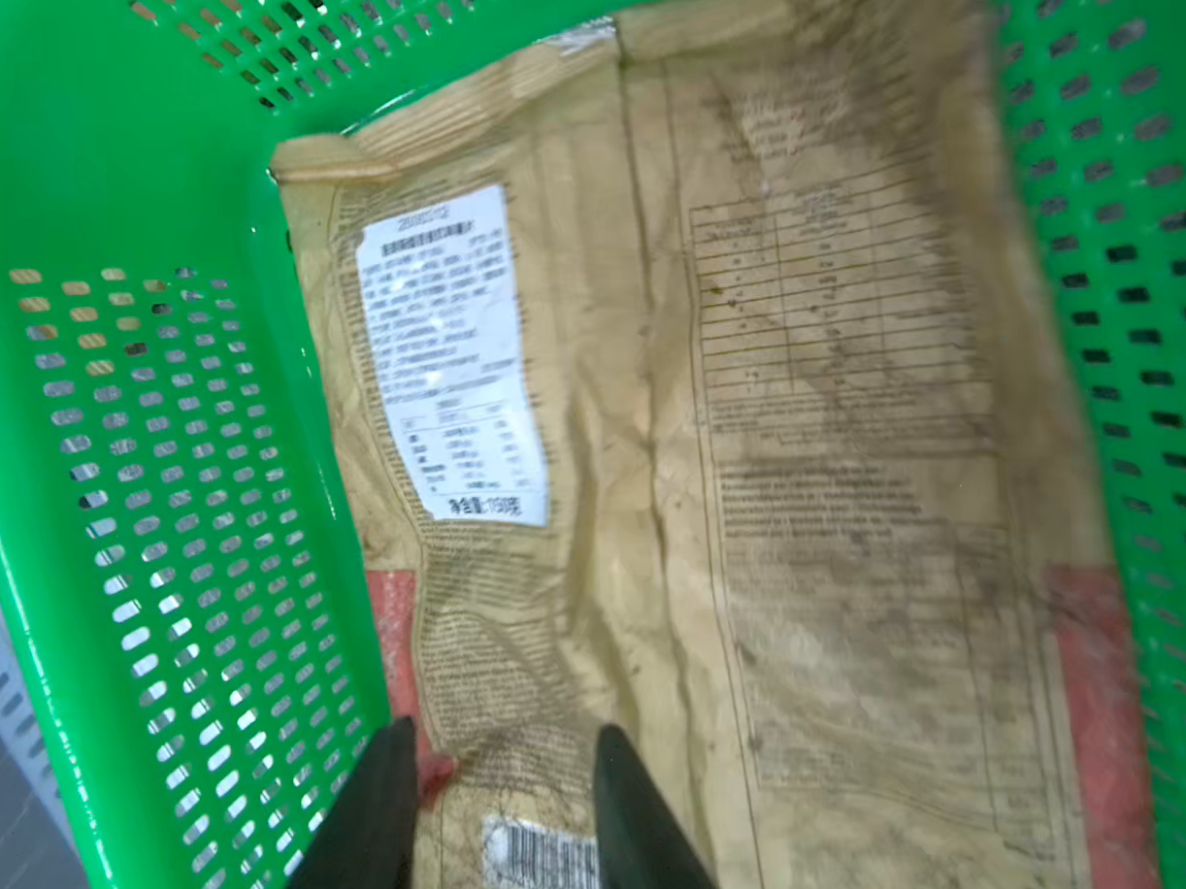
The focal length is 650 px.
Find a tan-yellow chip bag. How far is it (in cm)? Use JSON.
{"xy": [771, 418], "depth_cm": 16.9}
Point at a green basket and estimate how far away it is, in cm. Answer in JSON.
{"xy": [174, 460], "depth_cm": 19.0}
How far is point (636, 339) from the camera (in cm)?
17.6
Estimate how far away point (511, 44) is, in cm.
18.6
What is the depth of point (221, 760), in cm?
18.4
